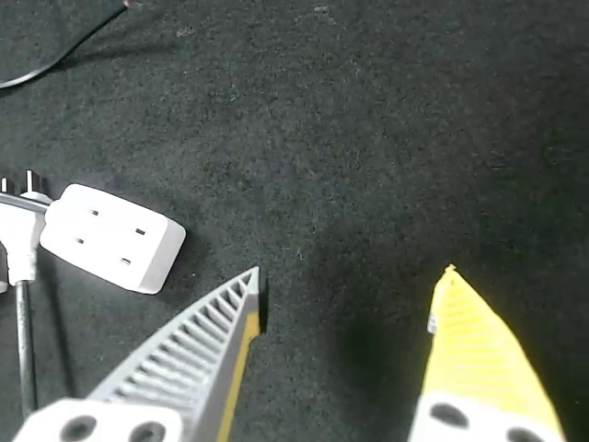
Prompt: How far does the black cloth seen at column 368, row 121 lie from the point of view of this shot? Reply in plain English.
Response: About 6.5 inches from the camera.

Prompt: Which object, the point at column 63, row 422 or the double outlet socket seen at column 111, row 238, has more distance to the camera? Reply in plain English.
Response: The double outlet socket seen at column 111, row 238 is further away.

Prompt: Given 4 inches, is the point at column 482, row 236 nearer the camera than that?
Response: Nope.

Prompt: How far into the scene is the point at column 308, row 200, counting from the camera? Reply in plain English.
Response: Roughly 6.4 inches from the viewpoint.

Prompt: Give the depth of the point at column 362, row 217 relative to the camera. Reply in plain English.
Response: Roughly 6.1 inches.

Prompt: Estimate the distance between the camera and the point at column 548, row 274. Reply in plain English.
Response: I'd say 5.3 inches.

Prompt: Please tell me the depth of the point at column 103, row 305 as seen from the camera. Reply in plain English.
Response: That's 6.7 inches.

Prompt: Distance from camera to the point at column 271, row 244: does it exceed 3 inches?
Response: Yep.

